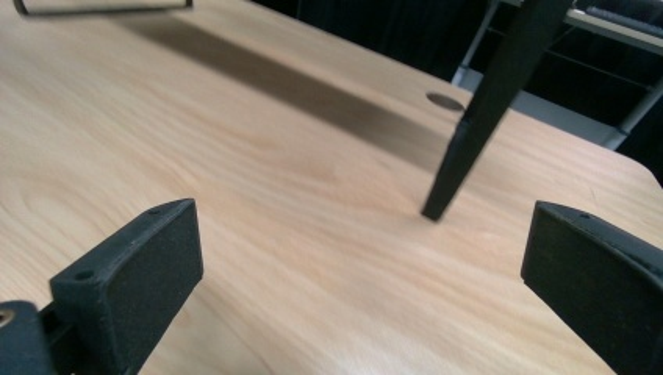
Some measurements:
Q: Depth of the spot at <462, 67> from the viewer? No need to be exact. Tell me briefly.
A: Around 1.3m.
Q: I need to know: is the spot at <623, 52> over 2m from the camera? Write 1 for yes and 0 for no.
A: 0
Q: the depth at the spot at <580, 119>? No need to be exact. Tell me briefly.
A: Somewhere near 1.3m.
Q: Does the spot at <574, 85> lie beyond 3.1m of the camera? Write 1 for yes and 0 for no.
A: 0
